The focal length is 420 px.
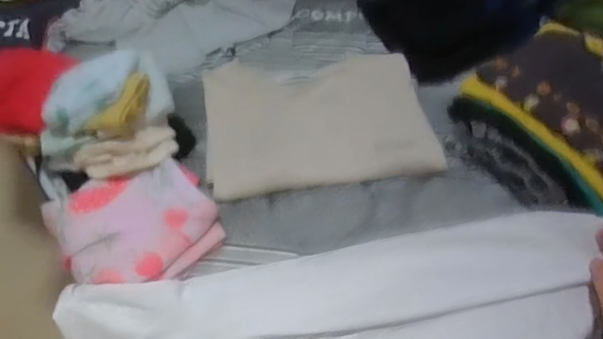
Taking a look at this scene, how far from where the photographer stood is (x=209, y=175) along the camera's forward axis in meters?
0.533

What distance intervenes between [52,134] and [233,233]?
0.278 m

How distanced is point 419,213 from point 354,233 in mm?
88

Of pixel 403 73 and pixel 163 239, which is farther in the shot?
pixel 403 73

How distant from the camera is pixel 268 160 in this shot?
1.817 feet

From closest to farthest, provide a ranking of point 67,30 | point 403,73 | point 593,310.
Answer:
point 593,310
point 403,73
point 67,30

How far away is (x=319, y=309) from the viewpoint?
0.449 metres

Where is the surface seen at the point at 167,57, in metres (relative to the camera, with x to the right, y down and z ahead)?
(-0.221, -0.185, 0.690)

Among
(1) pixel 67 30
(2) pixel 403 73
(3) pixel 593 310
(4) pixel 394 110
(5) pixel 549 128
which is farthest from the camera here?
(1) pixel 67 30

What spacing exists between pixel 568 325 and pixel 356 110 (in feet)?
1.144

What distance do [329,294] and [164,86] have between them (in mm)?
336

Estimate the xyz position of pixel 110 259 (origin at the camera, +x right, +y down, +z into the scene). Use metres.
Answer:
(-0.201, 0.095, 0.442)

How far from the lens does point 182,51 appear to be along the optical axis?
703mm

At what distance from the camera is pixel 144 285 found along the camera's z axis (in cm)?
42.4

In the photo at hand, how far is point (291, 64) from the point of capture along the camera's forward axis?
0.684m

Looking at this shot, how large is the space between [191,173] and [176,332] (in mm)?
190

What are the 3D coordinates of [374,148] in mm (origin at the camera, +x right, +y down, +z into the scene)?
(96, -27, 547)

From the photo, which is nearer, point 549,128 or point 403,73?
point 549,128

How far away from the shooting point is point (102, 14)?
2.426ft

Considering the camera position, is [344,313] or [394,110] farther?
[394,110]

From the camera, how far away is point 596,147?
1.573 ft

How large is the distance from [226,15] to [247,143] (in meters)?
0.313

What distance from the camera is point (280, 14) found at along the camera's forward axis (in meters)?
0.773
